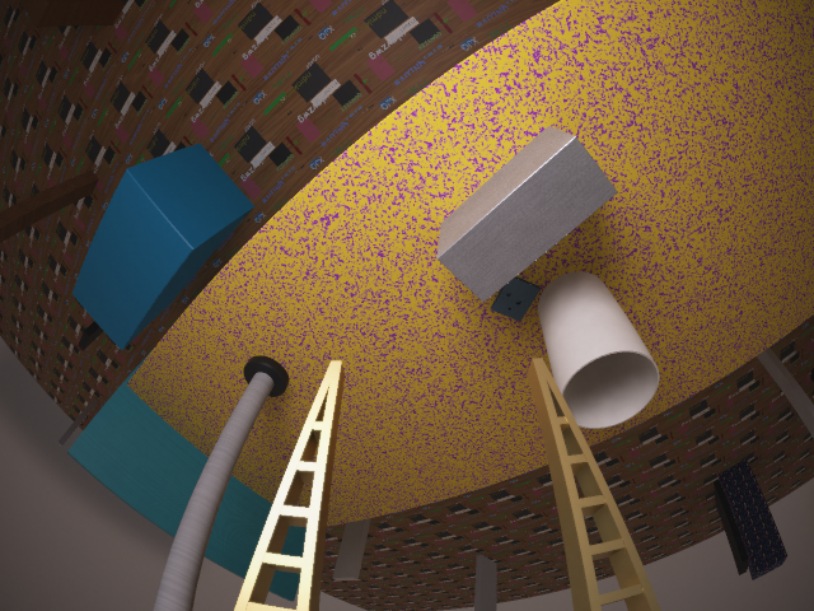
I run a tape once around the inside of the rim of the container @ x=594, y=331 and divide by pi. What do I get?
117mm
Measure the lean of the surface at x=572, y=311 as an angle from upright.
1 deg
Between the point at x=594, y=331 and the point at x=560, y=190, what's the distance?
158mm
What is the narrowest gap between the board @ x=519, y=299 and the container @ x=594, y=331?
8mm
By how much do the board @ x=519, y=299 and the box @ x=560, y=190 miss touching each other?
46mm
